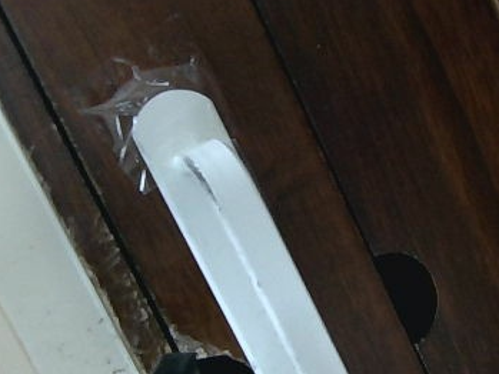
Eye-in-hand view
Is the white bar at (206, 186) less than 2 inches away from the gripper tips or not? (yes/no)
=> No.
